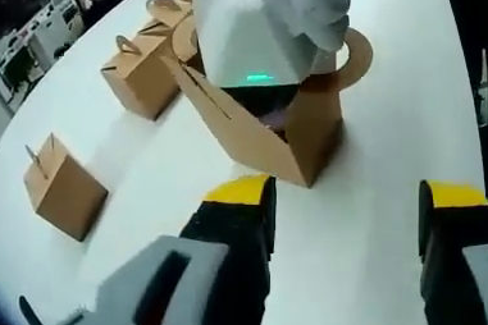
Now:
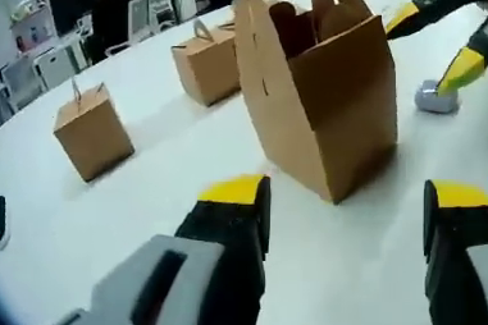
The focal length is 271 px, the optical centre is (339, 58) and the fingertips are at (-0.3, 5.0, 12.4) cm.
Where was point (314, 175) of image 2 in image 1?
[286, 170]
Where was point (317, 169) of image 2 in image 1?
[288, 166]
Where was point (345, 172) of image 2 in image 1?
[311, 160]
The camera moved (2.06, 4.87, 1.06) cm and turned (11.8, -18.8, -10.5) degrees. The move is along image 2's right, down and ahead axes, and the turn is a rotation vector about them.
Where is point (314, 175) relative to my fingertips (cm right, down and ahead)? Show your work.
Match in image 1: (286, 170)
Lens distortion: small
Corrected for the turn = (286, 170) rotated by (-11.8, 18.8, 10.5) degrees = (348, 234)
Shift in y = 234 − 175 = 59 px
Pixels from centre = 234 − 58 = 176 px
Depth = (focal length × move down − pixels from centre × move ahead) / shift = (271 × 4.87 − 176 × 1.06) / 59 = (1319.77 − 186.56) / 59 = 1133.21 / 59 = 19.2 cm
Right of the camera ≈ -1.9 cm
Down from the camera ≈ 9.0 cm
Offset = (right, down, depth) − fingertips = (-1.9, 9.0, 19.2) − (-0.3, 5.0, 12.4) = (-1.6, 4.0, 6.8) cm
Between the fingers? no
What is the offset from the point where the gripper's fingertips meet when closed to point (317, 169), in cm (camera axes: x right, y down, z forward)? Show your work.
Match in image 1: (288, 166)
Lens distortion: small
Corrected for the turn = (288, 166) rotated by (-11.8, 18.8, 10.5) degrees = (351, 230)
Shift in y = 230 − 169 = 61 px
Pixels from centre = 230 − 58 = 172 px
Depth = (focal length × move down − pixels from centre × move ahead) / shift = (271 × 4.87 − 172 × 1.06) / 61 = (1319.77 − 182.32) / 61 = 1137.45 / 61 = 18.6 cm
Right of the camera ≈ -1.7 cm
Down from the camera ≈ 8.2 cm
Offset = (right, down, depth) − fingertips = (-1.7, 8.2, 18.6) − (-0.3, 5.0, 12.4) = (-1.4, 3.2, 6.2) cm
Between the fingers? no
